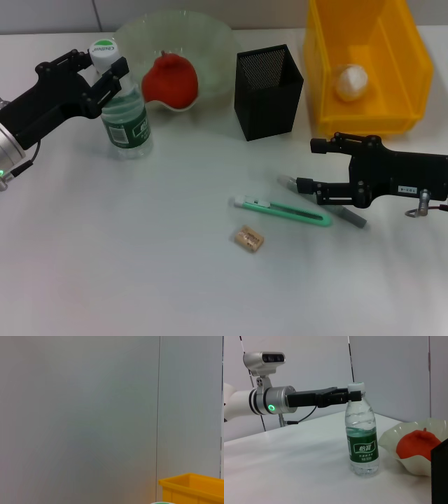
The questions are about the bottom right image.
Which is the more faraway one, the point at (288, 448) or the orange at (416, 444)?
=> Farther: the point at (288, 448)
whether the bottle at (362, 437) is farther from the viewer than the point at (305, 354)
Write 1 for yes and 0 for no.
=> 0
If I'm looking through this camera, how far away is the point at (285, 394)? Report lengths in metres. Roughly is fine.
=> About 0.42 m.
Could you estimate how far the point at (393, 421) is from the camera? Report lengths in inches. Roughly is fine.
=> Approximately 28 in.
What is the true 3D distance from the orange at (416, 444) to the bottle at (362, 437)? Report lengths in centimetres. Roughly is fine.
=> Approximately 11 cm.
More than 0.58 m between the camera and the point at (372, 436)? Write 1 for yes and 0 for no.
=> 0
